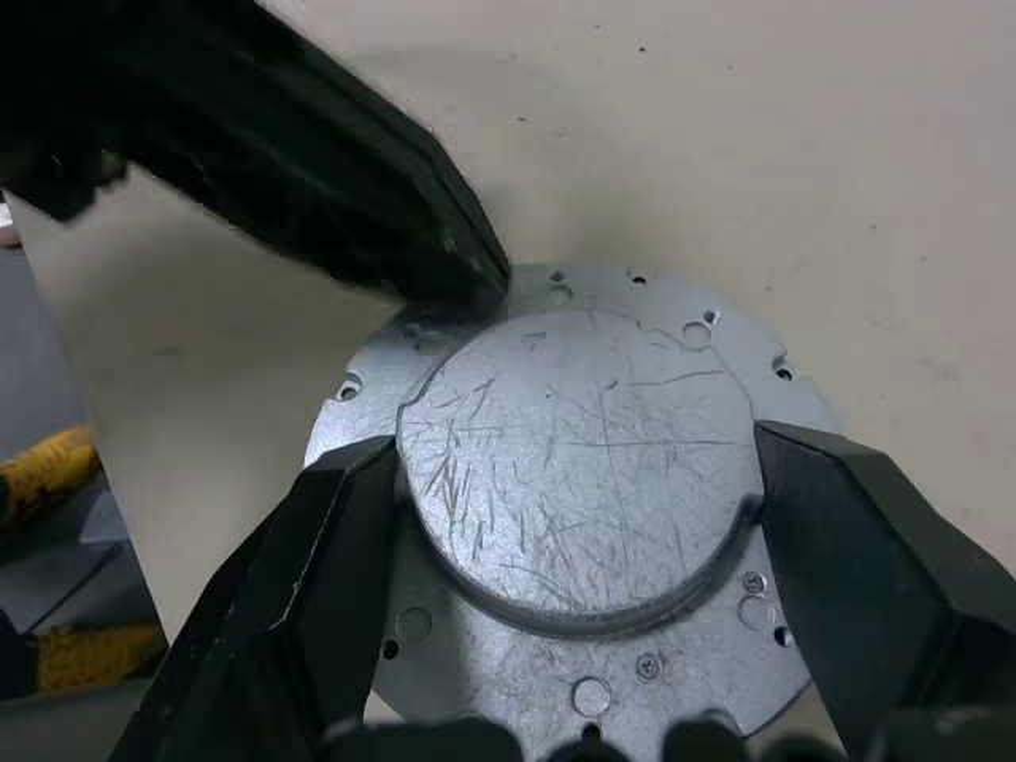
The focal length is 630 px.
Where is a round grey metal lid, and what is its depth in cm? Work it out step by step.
Location: (577, 448)
Edge pixels: (420, 512), (751, 425)
Size in pixels = sqrt((751 - 420)**2 + (512 - 425)**2) = 342 px
True size ~ 5.3 cm
Distance = focal length * true size / size in pixels = 630 * 5.3 / 342 = 9.8 cm
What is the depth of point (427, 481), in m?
0.10
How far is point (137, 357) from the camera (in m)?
0.16
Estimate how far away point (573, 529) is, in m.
0.09
